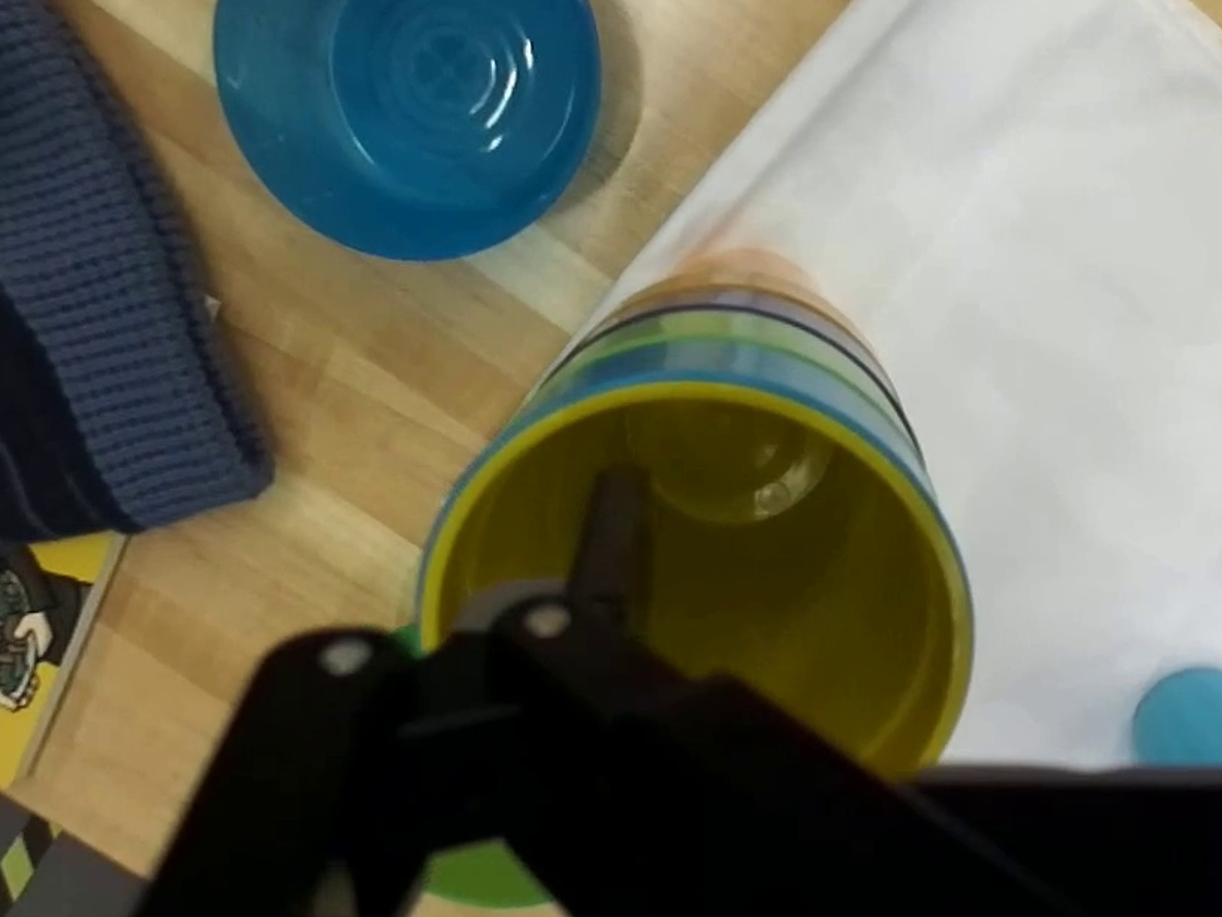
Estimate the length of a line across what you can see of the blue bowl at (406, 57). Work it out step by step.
Physical size ≈ 12.2 cm
Opposite edges: (213, 61), (599, 61)
Size in the image = 599 − 213 = 386 px
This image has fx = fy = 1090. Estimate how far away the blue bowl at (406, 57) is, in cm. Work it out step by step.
Distance from the camera = focal length × physical size / size in the image = 1090 × 12.2 / 386 = 34.5 cm
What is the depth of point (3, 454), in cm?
39.2
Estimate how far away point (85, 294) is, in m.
0.37
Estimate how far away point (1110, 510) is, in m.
0.41
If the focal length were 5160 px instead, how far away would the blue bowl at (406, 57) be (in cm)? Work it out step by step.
Distance from the camera = focal length × physical size / size in the image = 5160 × 12.2 / 386 = 163.1 cm
